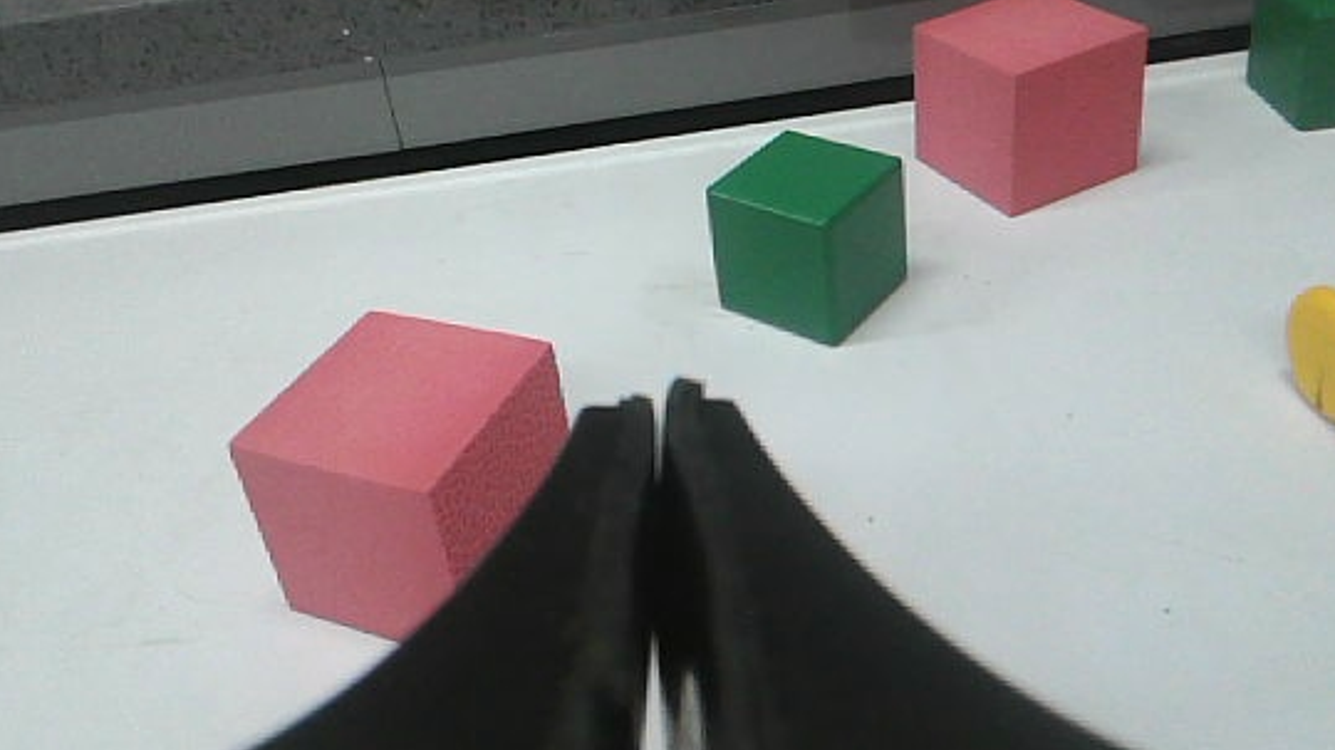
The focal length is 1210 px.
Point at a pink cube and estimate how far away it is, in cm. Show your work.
Location: (397, 464)
Edges: (277, 576), (530, 339)
Apparent size = sqrt((530 - 277)^2 + (576 - 339)^2) = 347 px
Real size ≈ 9.2 cm
Distance from the camera = focal length * real size / apparent size = 1210 * 9.2 / 347 = 32.1 cm
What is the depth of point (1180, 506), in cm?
32.4
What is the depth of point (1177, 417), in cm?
35.4
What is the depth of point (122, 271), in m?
0.511
